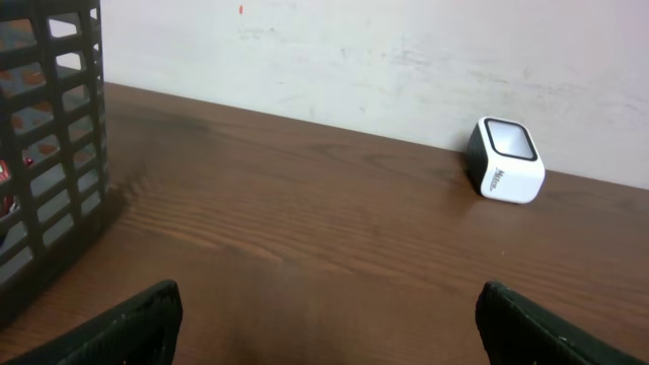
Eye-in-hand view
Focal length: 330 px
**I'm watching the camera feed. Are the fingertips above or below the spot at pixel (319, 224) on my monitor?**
In the image, the fingertips are below the spot at pixel (319, 224).

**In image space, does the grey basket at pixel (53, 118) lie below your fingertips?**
No.

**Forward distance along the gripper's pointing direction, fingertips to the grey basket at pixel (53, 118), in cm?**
To be level with the grey basket, the gripper must still advance 13.1 cm.

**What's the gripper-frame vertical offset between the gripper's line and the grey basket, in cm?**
The gripper-frame vertical offset from the gripper line to the grey basket comes out to 1.8 cm up.

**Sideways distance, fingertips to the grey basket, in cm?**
Seen from the wrist camera, the grey basket is offset from the fingertips by 17.2 cm to the left.

